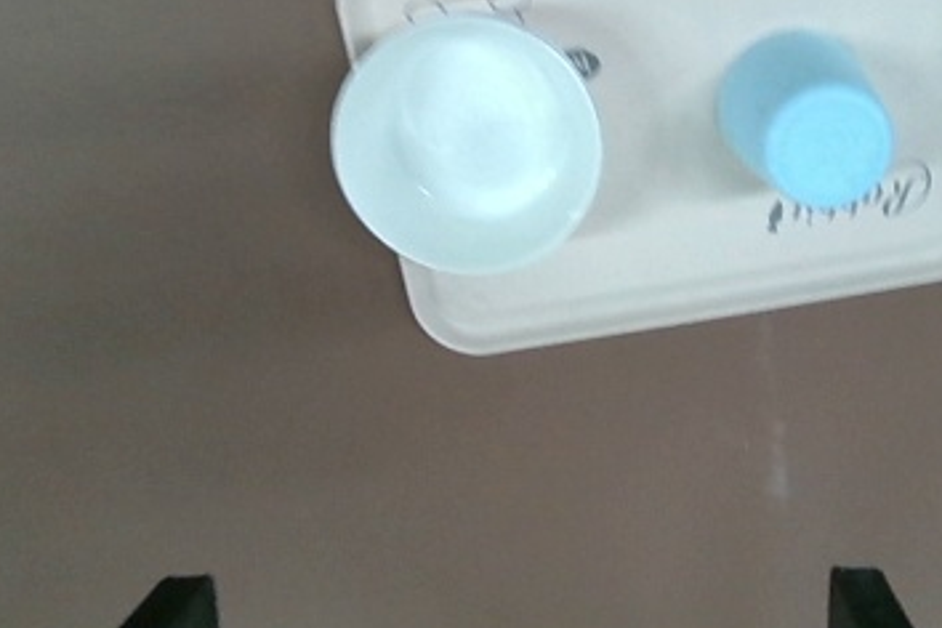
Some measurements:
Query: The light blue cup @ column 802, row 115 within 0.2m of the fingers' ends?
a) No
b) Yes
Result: a
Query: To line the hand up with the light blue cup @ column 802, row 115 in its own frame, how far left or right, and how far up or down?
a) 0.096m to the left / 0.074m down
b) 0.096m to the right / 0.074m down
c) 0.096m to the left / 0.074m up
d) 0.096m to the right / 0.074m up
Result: d
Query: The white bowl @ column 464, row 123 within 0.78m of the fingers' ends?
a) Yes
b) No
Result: a
